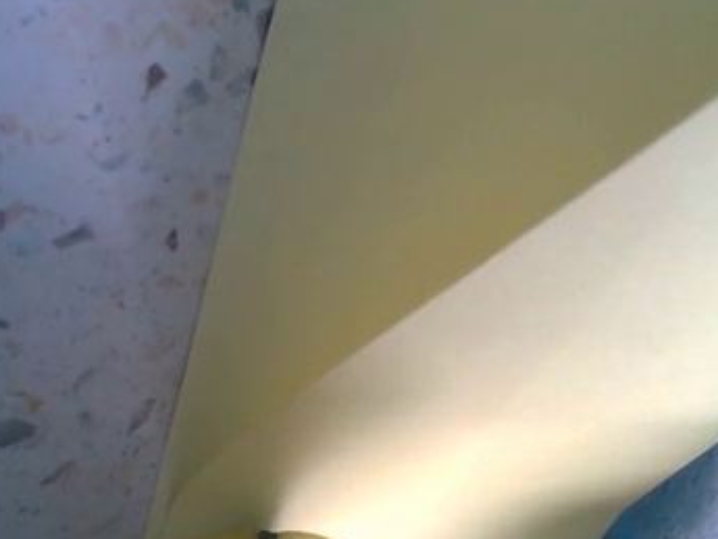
1. Is the distance from the camera to the spot at pixel (436, 529) smaller than the distance from the camera to the spot at pixel (127, 496)?
No
2. Does the spot at pixel (123, 475) lie beyond 1.3 inches of the camera?
Yes
3. If I'm looking through this camera, how far away is the paper at (527, 155)? Round it.
4 inches
4. Would the spot at pixel (246, 496) be more than 1.5 inches from the camera in this shot?
Yes
5. Say which is nearer to the lens: the spot at pixel (513, 61) or the spot at pixel (425, 521).
The spot at pixel (513, 61)
6. the depth at the spot at pixel (340, 490)? Round it.
4 inches
